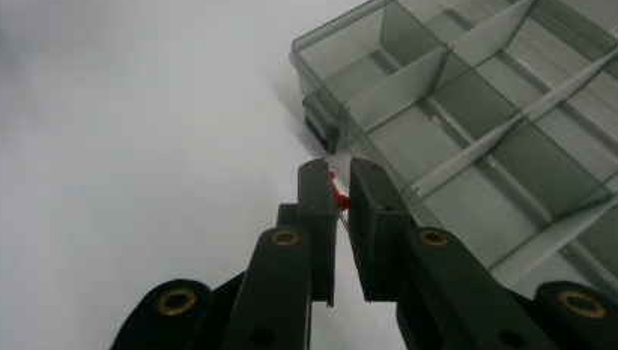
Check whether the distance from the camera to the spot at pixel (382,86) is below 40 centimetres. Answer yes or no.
yes
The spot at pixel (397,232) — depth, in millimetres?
75 millimetres
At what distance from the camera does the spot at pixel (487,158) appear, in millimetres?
179 millimetres
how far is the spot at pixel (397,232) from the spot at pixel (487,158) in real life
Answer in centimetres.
13.2 centimetres
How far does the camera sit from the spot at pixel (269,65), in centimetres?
21.7 centimetres
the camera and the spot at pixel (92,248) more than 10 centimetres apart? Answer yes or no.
yes
